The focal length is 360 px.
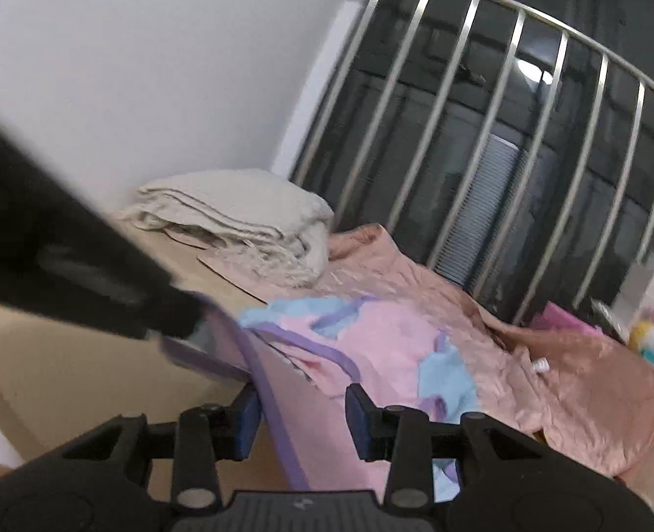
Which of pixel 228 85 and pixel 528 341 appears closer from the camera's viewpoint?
pixel 528 341

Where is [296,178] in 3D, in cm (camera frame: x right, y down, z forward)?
(-7.8, -23.4, 94.7)

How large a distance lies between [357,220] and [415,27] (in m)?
0.57

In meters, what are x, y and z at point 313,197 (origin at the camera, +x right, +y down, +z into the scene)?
(-0.023, -0.126, 0.664)

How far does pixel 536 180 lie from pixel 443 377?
71.9 cm

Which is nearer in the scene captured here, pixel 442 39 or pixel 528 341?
pixel 528 341

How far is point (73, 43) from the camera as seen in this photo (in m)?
0.34

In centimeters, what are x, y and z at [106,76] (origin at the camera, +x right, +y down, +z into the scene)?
(-32.2, -30.0, 42.0)

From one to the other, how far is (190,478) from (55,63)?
0.54 metres

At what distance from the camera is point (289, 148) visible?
1.03m

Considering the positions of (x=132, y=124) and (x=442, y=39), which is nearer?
(x=132, y=124)

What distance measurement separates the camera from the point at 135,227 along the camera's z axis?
0.52 meters

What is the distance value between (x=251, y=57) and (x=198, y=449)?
2.745 feet

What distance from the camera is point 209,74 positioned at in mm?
625

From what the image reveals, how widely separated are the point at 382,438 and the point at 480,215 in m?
0.89

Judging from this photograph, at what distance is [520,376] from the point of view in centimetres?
45.5

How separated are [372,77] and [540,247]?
0.64m

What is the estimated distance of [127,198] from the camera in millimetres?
576

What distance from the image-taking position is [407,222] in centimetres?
91.5

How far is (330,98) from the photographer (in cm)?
90.6

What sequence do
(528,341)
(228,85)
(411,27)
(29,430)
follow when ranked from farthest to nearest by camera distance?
(411,27) > (228,85) > (528,341) > (29,430)

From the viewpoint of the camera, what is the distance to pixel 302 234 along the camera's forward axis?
57.2 centimetres

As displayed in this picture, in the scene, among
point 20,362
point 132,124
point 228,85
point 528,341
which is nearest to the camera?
point 20,362
